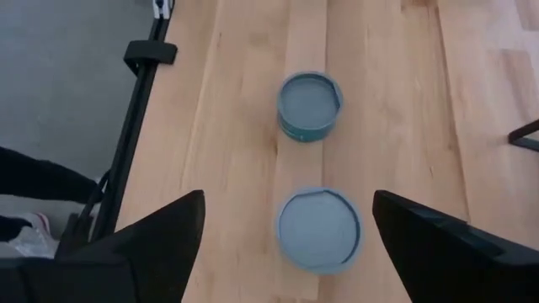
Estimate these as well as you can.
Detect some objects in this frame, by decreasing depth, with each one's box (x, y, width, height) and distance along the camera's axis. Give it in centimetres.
1. white sneaker: [8, 213, 50, 45], 96.2 cm
2. round teal container: [277, 72, 66, 70], 26.8 cm
3. round teal container: [275, 188, 88, 86], 20.7 cm

